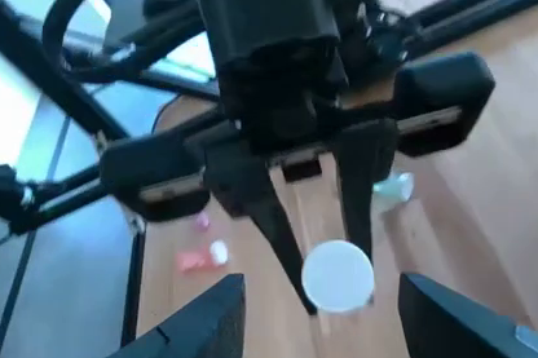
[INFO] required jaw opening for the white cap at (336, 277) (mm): 25
